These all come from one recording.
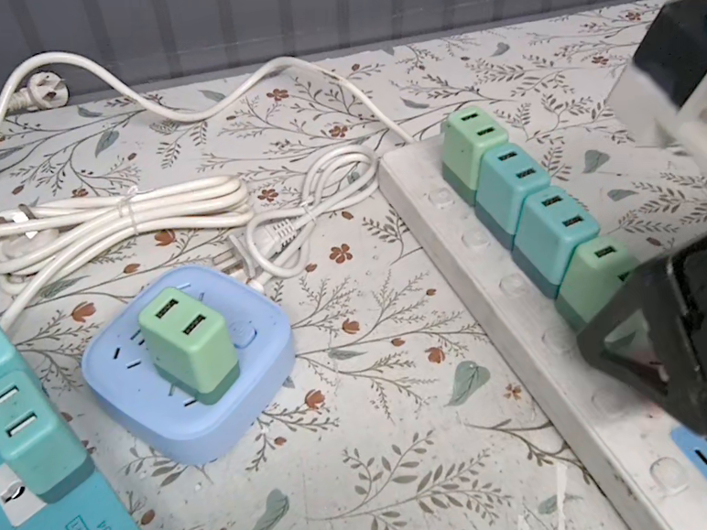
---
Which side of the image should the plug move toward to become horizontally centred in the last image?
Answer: right
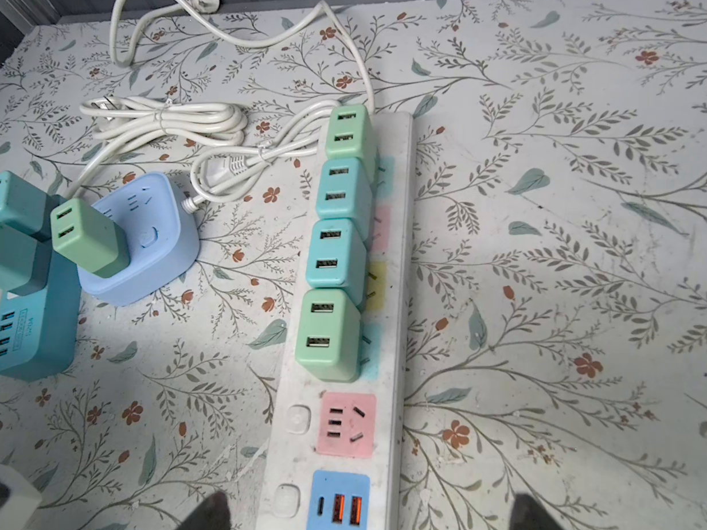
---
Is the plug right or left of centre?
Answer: left
